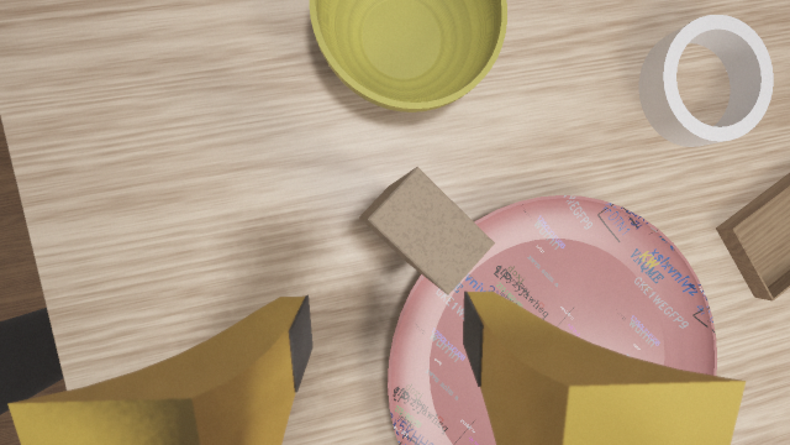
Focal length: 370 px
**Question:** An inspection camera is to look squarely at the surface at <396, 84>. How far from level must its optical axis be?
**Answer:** 59 degrees

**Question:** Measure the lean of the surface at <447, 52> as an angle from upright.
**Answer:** 59 degrees

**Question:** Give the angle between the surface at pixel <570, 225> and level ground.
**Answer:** 19 degrees

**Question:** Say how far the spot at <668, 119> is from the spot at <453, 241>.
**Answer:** 24.3 cm

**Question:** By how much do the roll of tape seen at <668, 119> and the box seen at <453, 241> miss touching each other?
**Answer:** 20.3 cm

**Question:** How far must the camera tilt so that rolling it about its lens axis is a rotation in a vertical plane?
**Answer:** 82 degrees

